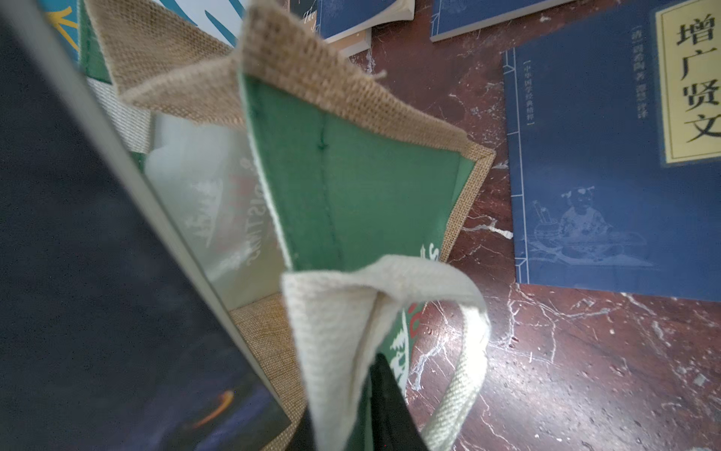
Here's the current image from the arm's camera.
Are the gripper fingertips closer than 4 inches to the navy book seen at (614, 108)? (Y/N) N
